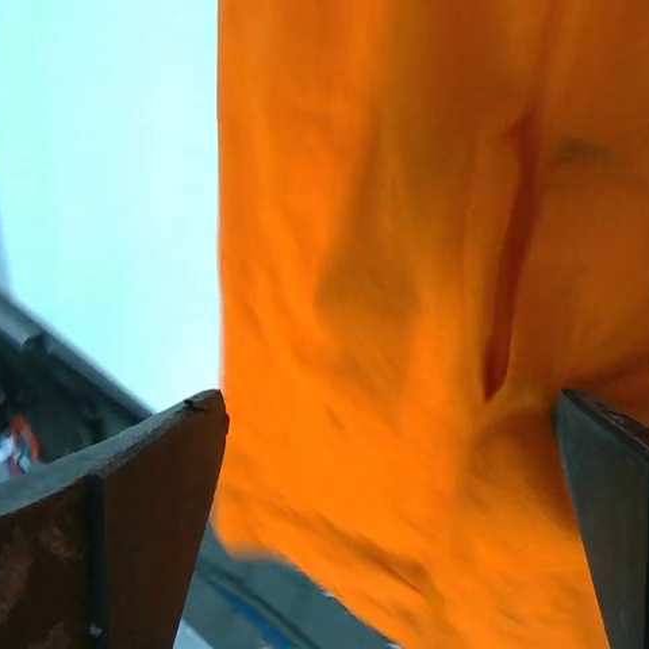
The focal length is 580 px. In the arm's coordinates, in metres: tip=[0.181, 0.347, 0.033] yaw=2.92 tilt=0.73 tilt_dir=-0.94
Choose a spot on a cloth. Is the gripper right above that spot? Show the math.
Cloth: at (381, 311)
Spot straight below the gripper: (419, 377)
Offset right in the picture ≈ -0.012 m
Offset up in the picture ≈ 0.016 m
Picture right, in the arm's axes = (cos(yaw), sin(yaw)) = (cos(2.92), sin(2.92)) = (-0.976, 0.220)
Picture up, in the arm's axes = (-sin(yaw), cos(yaw)) = (-0.220, -0.976)
Move = offset right × picture right + offset up × picture up = -0.012 × (-0.976, 0.220) + 0.016 × (-0.220, -0.976) = (0.008, -0.018) m
Target = tip + move = (0.181, 0.347) + (0.008, -0.018) = (0.189, 0.329) m
Distance to move = √(0.008² + (-0.018)²) = 0.01970 m
Lined up (within 0.02 m)? 0.01970 < 0.02, so yes
